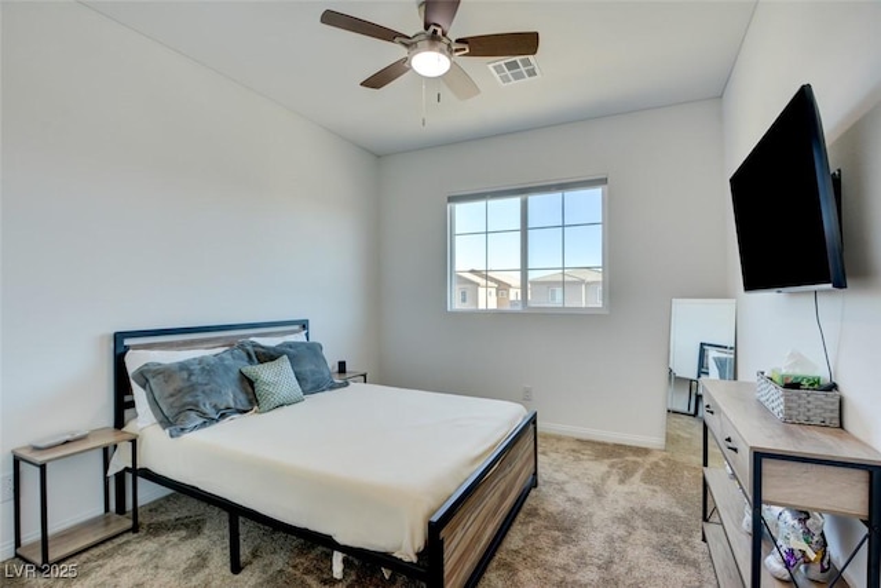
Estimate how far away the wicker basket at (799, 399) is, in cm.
145.9
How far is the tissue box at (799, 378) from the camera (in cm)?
154.2
